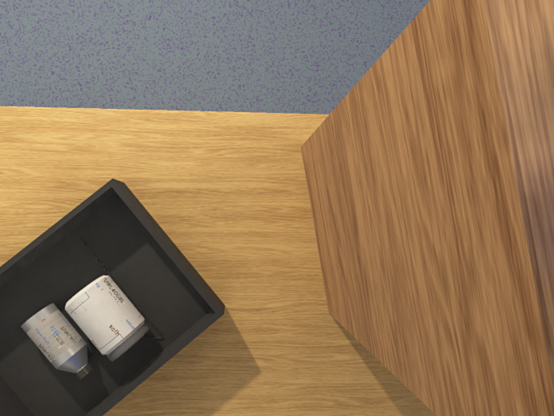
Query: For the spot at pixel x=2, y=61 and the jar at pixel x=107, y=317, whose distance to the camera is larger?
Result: The spot at pixel x=2, y=61.
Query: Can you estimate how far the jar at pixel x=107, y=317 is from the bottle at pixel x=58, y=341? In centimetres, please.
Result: 10.3 cm.
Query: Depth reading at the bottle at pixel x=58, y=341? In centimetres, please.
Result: 68.6 cm.
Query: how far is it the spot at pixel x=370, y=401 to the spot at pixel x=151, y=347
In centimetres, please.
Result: 43.1 cm.
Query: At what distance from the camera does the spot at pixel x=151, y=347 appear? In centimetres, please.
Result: 75.8 cm.
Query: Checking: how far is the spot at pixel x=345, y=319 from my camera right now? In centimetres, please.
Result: 67.0 cm.
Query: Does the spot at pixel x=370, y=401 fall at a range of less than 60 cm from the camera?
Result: Nope.
